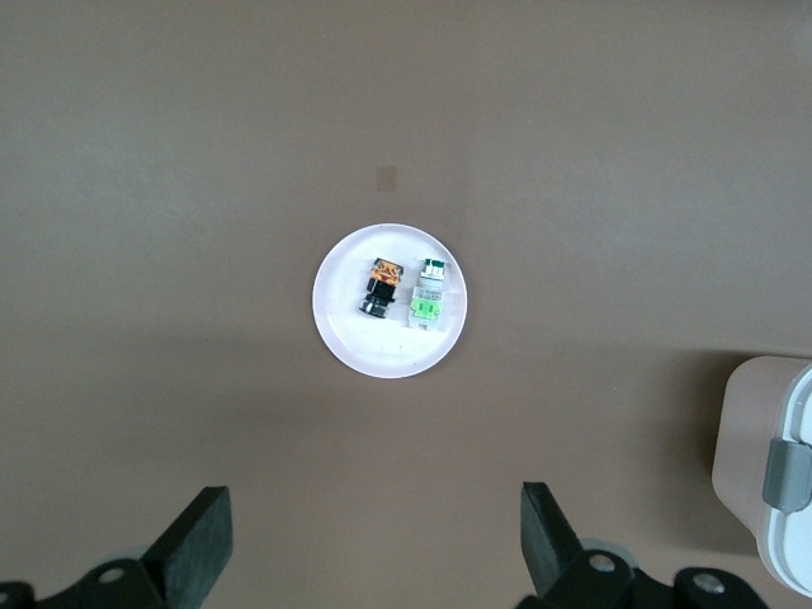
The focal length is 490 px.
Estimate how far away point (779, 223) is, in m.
0.578
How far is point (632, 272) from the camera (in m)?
0.589
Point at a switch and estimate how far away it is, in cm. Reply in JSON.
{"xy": [381, 287], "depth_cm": 57.3}
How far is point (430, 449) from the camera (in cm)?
61.9
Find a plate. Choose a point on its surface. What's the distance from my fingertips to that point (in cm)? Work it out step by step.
Where the fingertips would meet: at (379, 495), depth: about 16.4 cm
Plate: at (368, 349), depth: about 60.8 cm
Forward = object depth - fingertip depth = 60.8 - 16.4 = 44.4 cm
Right of the fingertips: about -4.1 cm
Down from the fingertips: about -1.4 cm
Total distance = sqrt(forward^2 + right^2 + down^2) = sqrt(44.4^2 + (-4.1)^2 + (-1.4)^2) = 44.6 cm
